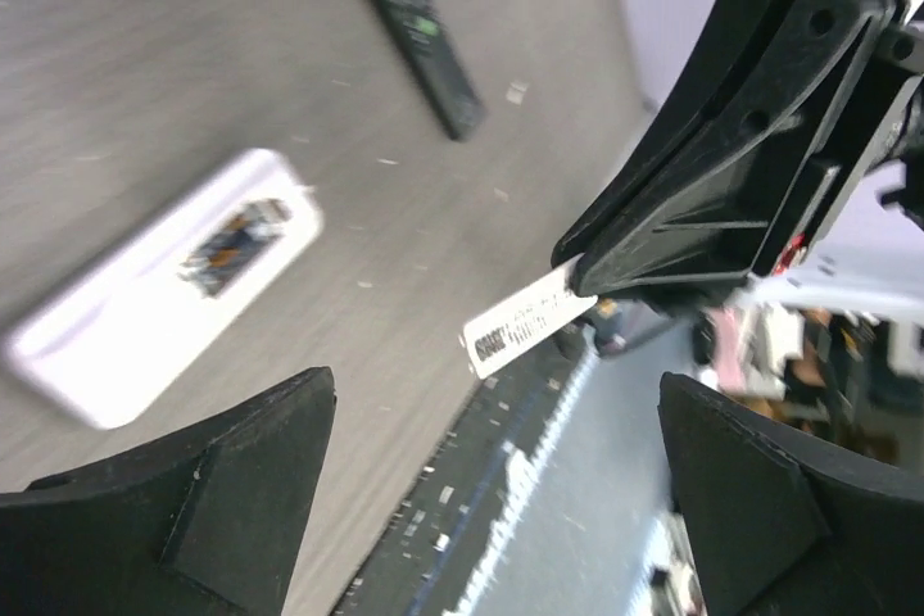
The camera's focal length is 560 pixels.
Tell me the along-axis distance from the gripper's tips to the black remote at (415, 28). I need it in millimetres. 261
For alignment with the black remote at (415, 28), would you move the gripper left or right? left
